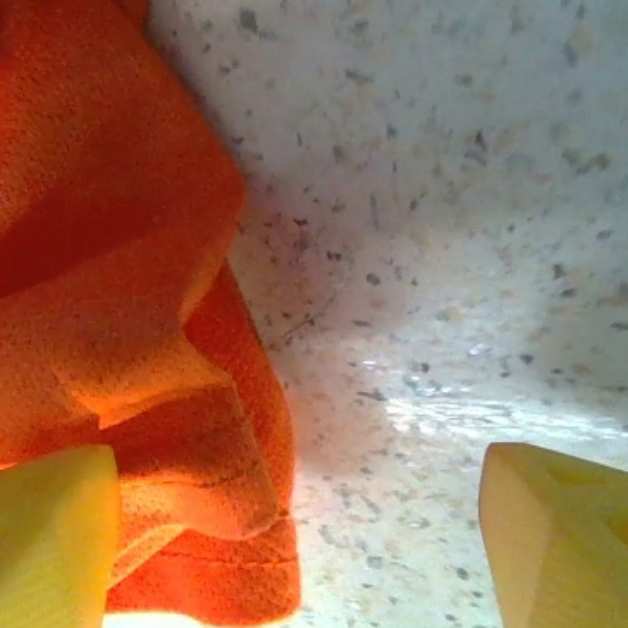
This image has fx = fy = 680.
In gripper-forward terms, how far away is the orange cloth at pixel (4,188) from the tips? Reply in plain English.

Along the tool axis, the orange cloth at pixel (4,188) sits beyond the tool tip by 0.027 meters.

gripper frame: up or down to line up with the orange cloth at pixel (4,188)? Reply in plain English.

In the tool frame, pointing straight at the orange cloth at pixel (4,188) requires the gripper to move up.

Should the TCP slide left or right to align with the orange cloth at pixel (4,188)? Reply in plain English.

With the gripper as reference, the orange cloth at pixel (4,188) sits to the left.

